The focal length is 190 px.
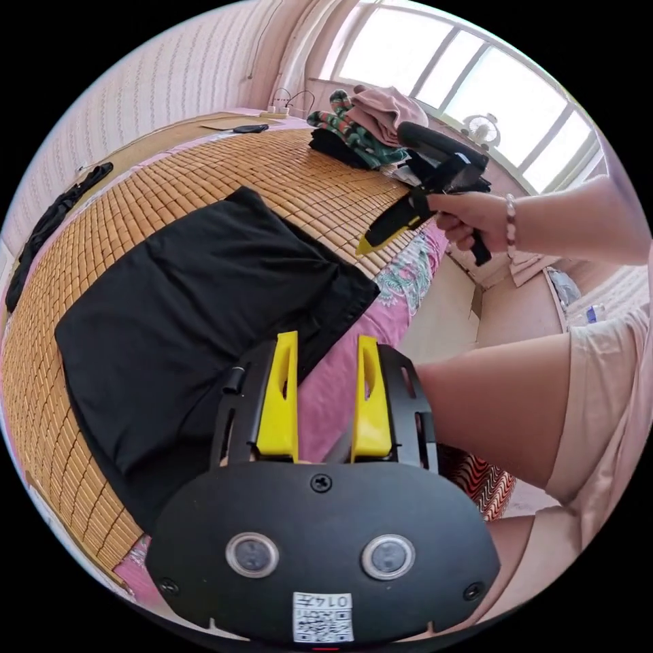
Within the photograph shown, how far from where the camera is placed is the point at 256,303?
0.269 metres

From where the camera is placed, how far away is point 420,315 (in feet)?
3.988

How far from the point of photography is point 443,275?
1.467 meters

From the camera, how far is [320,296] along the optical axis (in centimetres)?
29.7

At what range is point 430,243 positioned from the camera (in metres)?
0.491

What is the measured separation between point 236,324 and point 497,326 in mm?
1770

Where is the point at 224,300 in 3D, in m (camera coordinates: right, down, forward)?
(-0.152, -0.047, 0.253)

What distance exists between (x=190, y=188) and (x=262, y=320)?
0.466 metres

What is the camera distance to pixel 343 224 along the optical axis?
1.294 feet

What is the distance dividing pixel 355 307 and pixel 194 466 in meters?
0.321

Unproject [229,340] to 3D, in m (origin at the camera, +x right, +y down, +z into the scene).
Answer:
(-0.133, 0.009, 0.239)

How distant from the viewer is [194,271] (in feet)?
0.820

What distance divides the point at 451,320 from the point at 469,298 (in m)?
0.479

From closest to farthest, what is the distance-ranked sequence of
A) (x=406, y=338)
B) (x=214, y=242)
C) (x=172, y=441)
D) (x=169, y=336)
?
(x=172, y=441) → (x=169, y=336) → (x=214, y=242) → (x=406, y=338)

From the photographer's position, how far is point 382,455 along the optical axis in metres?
0.061

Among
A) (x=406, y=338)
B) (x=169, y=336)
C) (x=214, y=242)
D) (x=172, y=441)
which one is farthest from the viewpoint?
(x=406, y=338)

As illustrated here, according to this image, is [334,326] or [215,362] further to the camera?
[334,326]

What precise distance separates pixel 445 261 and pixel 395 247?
159.1 cm

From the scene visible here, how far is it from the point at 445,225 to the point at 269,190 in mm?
420

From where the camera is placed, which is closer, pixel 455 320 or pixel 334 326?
pixel 334 326

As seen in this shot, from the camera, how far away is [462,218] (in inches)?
6.81

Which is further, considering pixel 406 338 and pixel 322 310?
pixel 406 338

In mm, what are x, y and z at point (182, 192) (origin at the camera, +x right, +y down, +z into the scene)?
(-377, -364, 325)
